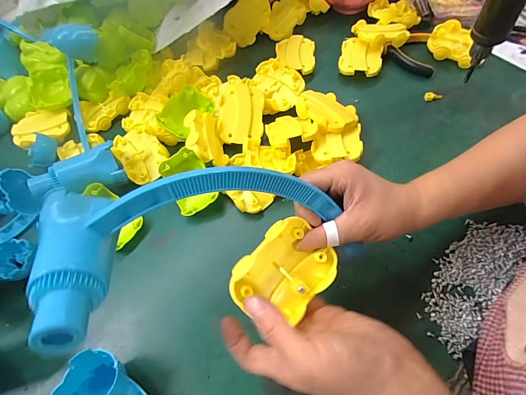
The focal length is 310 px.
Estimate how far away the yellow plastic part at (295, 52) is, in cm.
51.3
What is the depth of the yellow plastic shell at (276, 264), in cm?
25.1
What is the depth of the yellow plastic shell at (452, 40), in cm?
49.0
